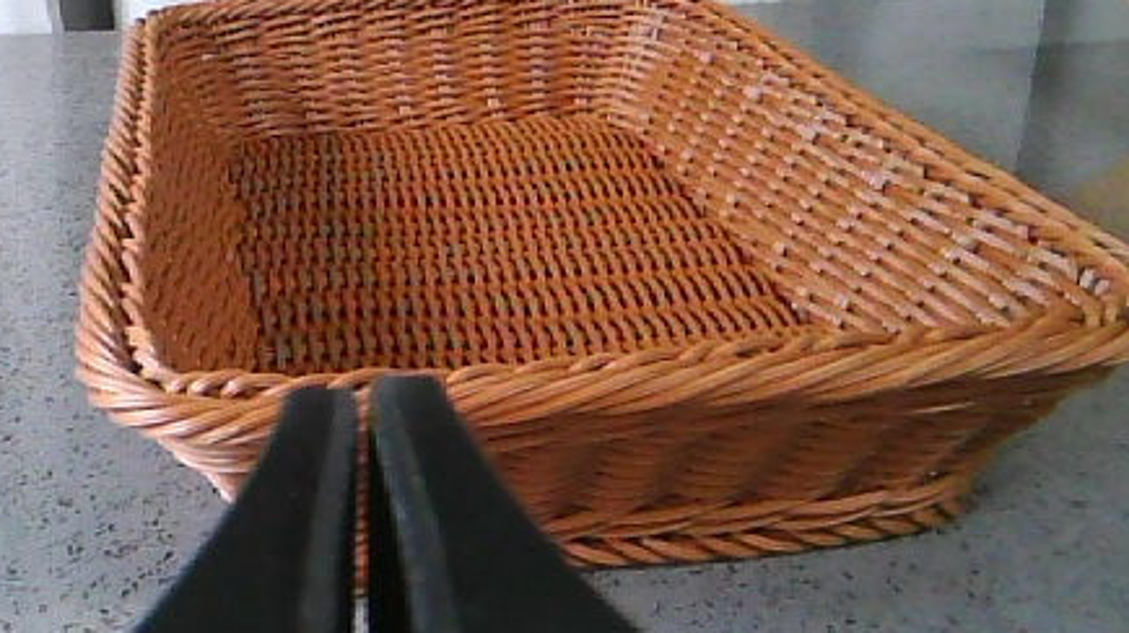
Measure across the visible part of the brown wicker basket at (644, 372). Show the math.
Real size ≈ 24.9 cm
Edge pixels: (101, 176), (1119, 367)
Size in the image = √((1119 − 101)² + (367 − 176)²) = 1036 px
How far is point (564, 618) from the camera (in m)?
0.074
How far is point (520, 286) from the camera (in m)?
0.408
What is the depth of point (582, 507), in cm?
28.5
